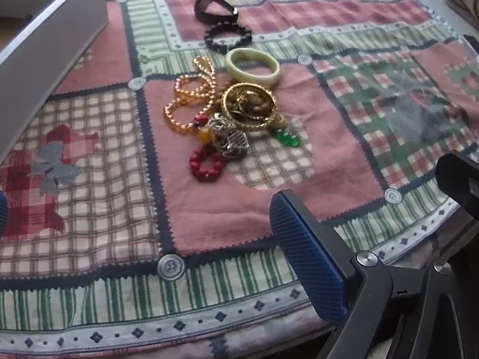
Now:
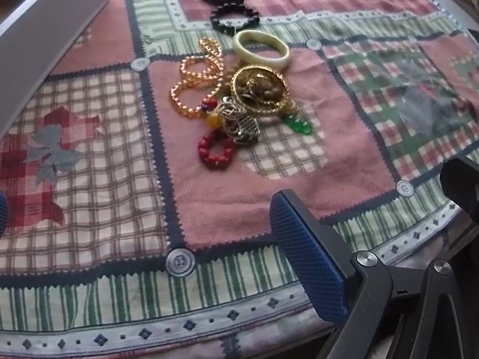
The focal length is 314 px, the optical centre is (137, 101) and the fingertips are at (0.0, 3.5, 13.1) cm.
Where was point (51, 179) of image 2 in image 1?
[53, 191]
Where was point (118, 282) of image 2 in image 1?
[113, 284]
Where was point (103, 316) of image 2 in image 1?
[99, 316]
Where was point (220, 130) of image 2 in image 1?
[210, 144]
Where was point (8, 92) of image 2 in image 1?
[13, 110]
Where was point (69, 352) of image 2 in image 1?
[67, 348]
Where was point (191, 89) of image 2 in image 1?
[184, 106]
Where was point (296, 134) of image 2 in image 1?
[284, 147]
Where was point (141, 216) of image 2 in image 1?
[135, 224]
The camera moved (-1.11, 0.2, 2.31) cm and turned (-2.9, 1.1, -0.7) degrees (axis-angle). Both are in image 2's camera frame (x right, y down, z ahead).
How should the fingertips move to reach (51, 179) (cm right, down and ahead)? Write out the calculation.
In image 1: (53, 191)
Lens distortion: small
Corrected for the turn = (53, 191) rotated by (2.9, -1.1, 0.7) degrees = (47, 173)
Disparity in y = 173 − 179 = -6 px, too small to triangulate
Estimated depth ≈ 28.2 cm
Right of the camera ≈ -8.1 cm
Down from the camera ≈ 7.4 cm
From the fingertips = (right, down, depth) − fingertips = (-8.1, 7.4, 28.2) − (0.0, 3.5, 13.1) = (-8.1, 3.9, 15.1) cm
Between the fingers? no
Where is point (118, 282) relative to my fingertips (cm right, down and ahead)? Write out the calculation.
In image 1: (113, 284)
Lens distortion: too large to triangulate
Estimated depth ≈ 20.7 cm
Right of the camera ≈ -1.4 cm
Down from the camera ≈ 13.6 cm
From the fingertips = (right, down, depth) − fingertips = (-1.4, 13.6, 20.7) − (0.0, 3.5, 13.1) = (-1.4, 10.1, 7.6) cm
Between the fingers? no
